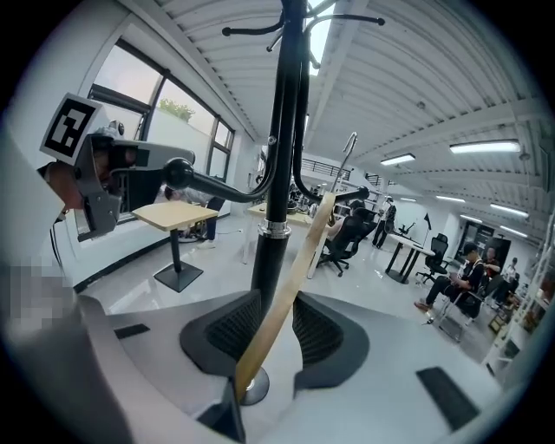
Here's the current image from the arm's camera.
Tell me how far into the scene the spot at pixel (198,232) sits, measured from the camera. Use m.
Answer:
2.09 m.
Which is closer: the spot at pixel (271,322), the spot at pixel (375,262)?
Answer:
The spot at pixel (271,322).
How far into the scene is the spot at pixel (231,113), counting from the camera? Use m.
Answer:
2.29 m.
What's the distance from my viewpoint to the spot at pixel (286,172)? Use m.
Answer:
0.16 m.
